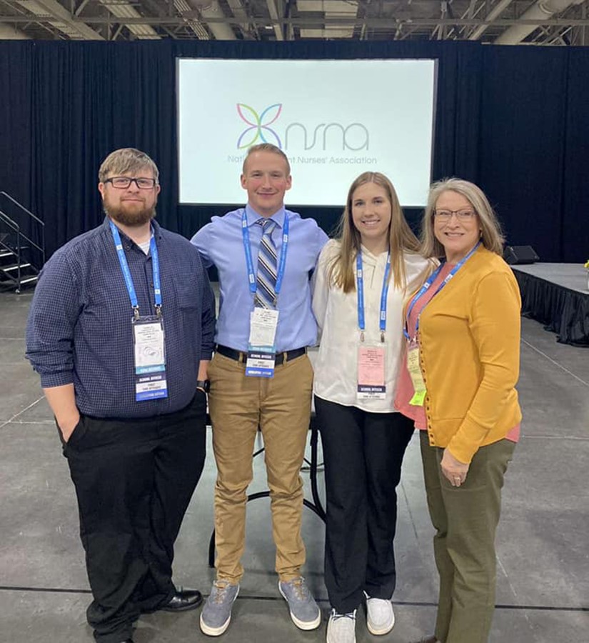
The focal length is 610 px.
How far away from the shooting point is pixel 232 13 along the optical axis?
10.6 metres

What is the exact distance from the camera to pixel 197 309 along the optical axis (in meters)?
1.75

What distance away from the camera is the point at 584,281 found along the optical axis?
22.2ft

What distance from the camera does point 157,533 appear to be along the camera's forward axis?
1849mm

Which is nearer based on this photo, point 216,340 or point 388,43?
point 216,340

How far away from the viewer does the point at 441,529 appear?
5.34ft

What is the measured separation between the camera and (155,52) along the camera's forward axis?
9547 mm

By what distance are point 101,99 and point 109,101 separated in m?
0.15

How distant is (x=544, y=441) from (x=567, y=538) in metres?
1.16

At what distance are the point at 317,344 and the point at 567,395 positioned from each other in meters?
3.10

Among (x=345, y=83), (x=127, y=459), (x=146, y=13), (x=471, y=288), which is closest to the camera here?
(x=471, y=288)

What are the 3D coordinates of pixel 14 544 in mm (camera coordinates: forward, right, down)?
(2365, -1088, 868)

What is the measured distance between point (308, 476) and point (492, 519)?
164 centimetres

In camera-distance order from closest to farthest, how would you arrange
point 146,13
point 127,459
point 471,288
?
point 471,288, point 127,459, point 146,13

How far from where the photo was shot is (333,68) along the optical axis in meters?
8.59

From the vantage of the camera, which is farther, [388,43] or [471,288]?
[388,43]

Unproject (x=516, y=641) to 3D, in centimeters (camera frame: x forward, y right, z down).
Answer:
(185, 67, 97)

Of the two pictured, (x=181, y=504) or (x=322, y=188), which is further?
(x=322, y=188)

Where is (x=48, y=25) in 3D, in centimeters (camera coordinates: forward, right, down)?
(1162, -471, -566)

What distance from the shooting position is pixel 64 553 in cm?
231

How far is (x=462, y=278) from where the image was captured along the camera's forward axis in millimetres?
1452

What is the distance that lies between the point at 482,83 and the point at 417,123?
203 cm

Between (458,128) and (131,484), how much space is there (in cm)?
916
